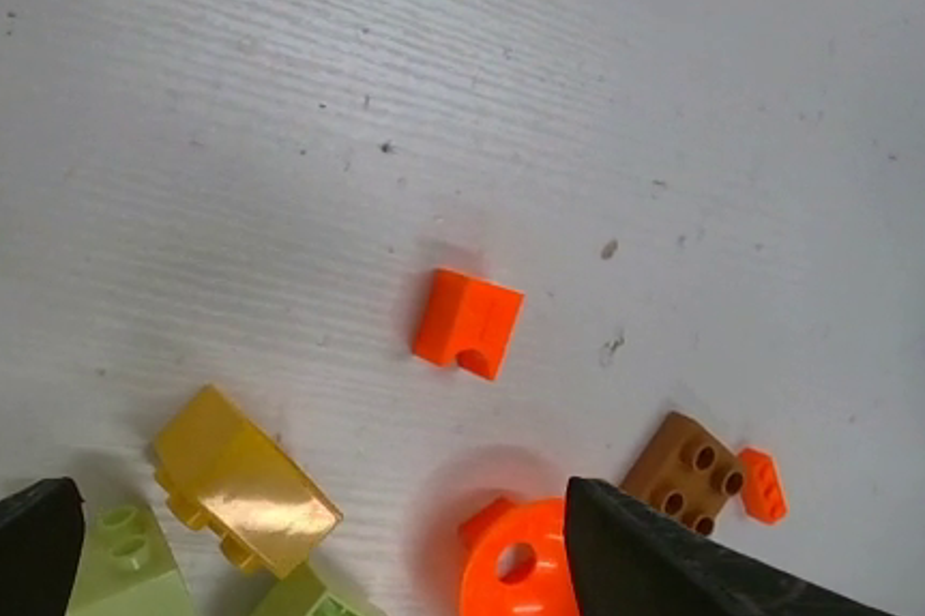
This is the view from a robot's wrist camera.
If the yellow brick at x=247, y=509 rolls and bumps the brown brick at x=694, y=473, does the brown brick at x=694, y=473 get pushed right or left as the camera sees it?
=> Right.
If the two objects were actually the same size, which would look bigger in the image, the lime brick at x=127, y=602 or the brown brick at x=694, y=473?
=> The lime brick.
If the gripper were lined up over the lime brick at x=127, y=602 but meant to reach the brown brick at x=694, y=473, which way should it shift in the image, right or left?
=> Right.
